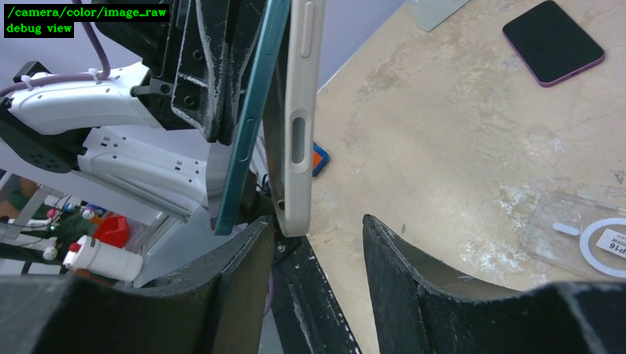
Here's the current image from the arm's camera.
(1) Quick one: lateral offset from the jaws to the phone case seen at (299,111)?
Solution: 0.005 m to the left.
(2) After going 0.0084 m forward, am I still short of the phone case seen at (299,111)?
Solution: Yes.
